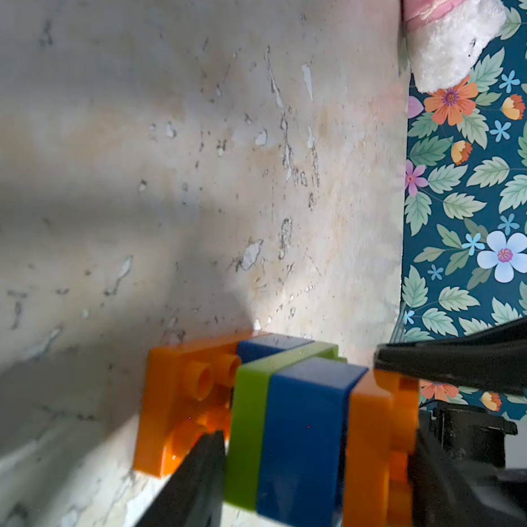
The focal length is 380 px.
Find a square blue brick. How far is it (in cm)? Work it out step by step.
Pixel: (299, 499)
Opposite edges: (264, 436), (343, 451)
Size in pixels = sqrt((343 - 264)^2 + (451 - 436)^2) = 80 px
Real size ≈ 2.0 cm
Depth = focal length * real size / size in pixels = 380 * 2.0 / 80 = 9.5 cm
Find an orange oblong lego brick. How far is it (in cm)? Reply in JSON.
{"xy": [381, 426], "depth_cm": 8.8}
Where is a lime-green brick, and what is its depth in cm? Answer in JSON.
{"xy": [254, 374], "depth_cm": 9.7}
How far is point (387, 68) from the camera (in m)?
0.398
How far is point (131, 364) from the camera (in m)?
0.100
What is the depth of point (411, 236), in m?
0.748
